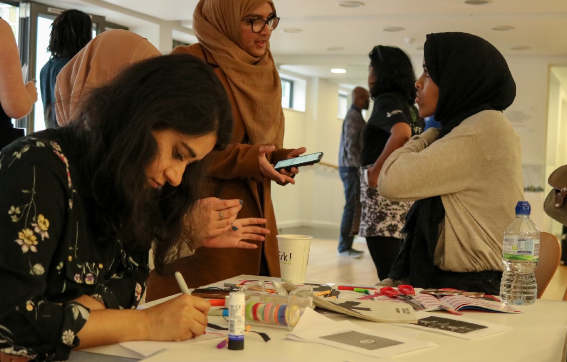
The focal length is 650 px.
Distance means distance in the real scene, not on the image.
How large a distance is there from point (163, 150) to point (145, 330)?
1.16 ft

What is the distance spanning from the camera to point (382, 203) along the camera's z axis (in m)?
3.76

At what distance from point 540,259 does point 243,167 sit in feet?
3.39

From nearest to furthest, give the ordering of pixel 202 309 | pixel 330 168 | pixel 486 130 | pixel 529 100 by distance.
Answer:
pixel 202 309, pixel 486 130, pixel 529 100, pixel 330 168

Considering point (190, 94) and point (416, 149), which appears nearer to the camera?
point (190, 94)

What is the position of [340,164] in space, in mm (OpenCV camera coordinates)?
(681, -198, 7838)

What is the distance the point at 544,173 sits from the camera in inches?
325

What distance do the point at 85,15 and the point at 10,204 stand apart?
190 cm

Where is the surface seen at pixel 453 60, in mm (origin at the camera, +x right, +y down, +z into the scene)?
(561, -397, 2163)

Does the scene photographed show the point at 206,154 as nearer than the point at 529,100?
Yes

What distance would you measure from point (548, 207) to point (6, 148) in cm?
167

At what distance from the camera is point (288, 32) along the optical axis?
7.73 meters

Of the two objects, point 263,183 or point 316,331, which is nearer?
point 316,331

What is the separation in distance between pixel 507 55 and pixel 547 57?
493 mm

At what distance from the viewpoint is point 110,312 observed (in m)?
1.23

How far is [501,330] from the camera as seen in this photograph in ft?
4.63

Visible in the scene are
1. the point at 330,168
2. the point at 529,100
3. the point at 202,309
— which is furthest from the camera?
the point at 330,168

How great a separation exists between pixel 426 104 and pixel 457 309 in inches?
37.1

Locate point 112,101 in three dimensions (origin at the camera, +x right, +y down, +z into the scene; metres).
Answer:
(-0.34, -0.16, 1.30)

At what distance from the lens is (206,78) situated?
52.9 inches

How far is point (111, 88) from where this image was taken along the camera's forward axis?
4.36ft

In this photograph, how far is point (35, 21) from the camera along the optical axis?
6302 millimetres

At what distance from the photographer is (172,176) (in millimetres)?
1343
